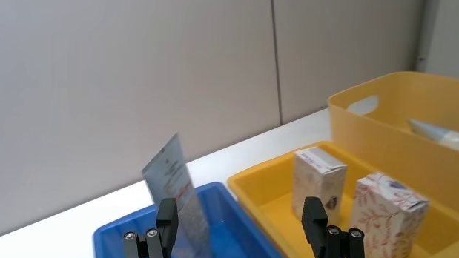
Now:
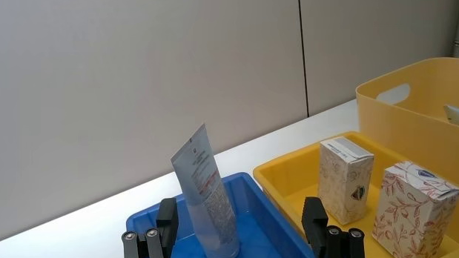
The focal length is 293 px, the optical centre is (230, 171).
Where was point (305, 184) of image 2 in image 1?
[278, 194]
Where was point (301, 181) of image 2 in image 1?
[275, 190]
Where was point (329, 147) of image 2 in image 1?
[303, 157]
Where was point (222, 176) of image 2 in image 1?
[195, 186]
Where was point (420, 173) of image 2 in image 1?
[390, 185]
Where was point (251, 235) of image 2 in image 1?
[225, 246]
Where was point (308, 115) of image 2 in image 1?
[281, 123]
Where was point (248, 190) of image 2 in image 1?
[222, 201]
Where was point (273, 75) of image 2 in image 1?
[248, 84]
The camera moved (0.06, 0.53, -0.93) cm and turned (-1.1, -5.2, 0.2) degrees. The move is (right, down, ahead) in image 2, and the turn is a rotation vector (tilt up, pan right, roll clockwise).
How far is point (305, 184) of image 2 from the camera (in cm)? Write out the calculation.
Match in image 1: (278, 194)
Lens distortion: small
Without the rotation = (278, 194) rotated by (1.1, 5.2, -0.2) degrees = (306, 189)
Disparity in y = 189 - 184 = 5 px, too small to triangulate
Depth by eye ≈ 46.4 cm
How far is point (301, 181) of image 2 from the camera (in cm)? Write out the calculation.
Match in image 1: (275, 190)
Lens distortion: small
Without the rotation = (275, 190) rotated by (1.1, 5.2, -0.2) degrees = (303, 184)
Disparity in y = 184 - 181 = 3 px, too small to triangulate
Depth by eye ≈ 45.8 cm
